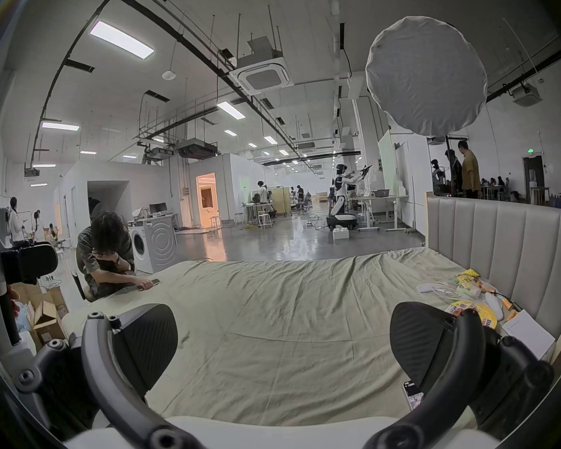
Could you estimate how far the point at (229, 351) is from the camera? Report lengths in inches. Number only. 19.3
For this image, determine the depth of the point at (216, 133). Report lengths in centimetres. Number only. 710.5
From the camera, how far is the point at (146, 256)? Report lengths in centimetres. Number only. 235.8
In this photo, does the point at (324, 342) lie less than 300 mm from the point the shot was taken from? nope
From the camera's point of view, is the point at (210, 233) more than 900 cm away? nope
